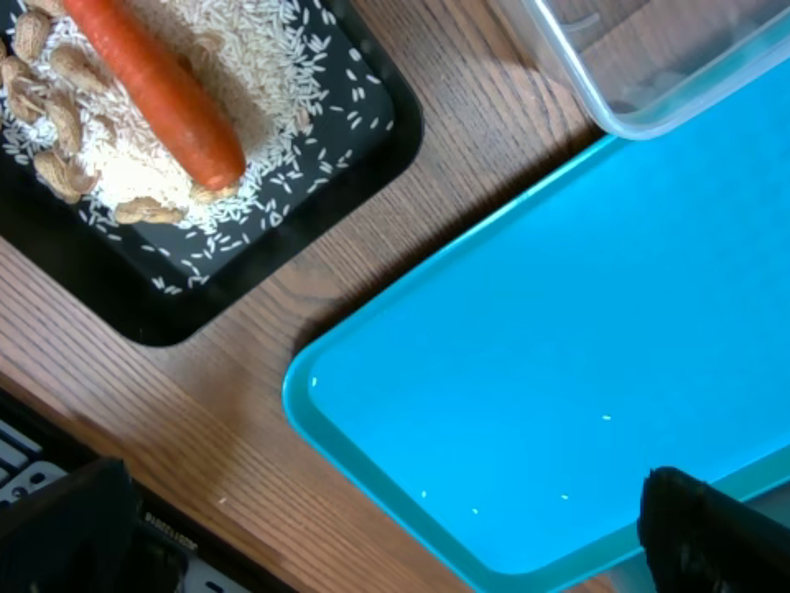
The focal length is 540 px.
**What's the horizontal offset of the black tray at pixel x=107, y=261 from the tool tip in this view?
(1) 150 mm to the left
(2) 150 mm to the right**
1

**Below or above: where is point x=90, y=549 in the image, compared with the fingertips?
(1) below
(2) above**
1

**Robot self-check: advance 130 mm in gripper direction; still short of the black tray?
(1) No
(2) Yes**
2

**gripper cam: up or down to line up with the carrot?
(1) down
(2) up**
2

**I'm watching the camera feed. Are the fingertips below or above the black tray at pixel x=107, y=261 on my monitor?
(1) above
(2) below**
2

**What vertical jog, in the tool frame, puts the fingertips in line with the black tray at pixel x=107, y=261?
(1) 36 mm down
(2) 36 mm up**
1

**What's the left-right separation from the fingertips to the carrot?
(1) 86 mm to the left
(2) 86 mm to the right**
1

